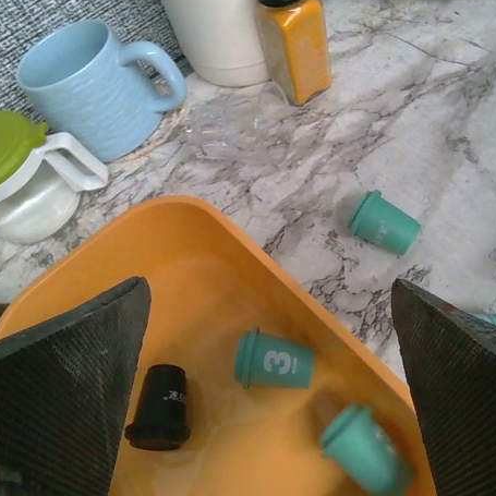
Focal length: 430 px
Quick check: is the hand left or right of the orange basket at [216, 288] in the frame? Right
Say the robot moves its gripper 43 centimeters forward in the direction it's pointing. Would the fingertips end up short of where they'd be level with the blue mug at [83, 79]? (yes/no) No
Pick the blue mug as your reference: is the orange basket at [216, 288] to the left or to the right in the frame? Right
In image coordinates, must the orange basket at [216, 288] move up or down to reach the blue mug? Up
moving the gripper 5 centimeters forward: do the fingertips end up past the orange basket at [216, 288]? (yes/no) No
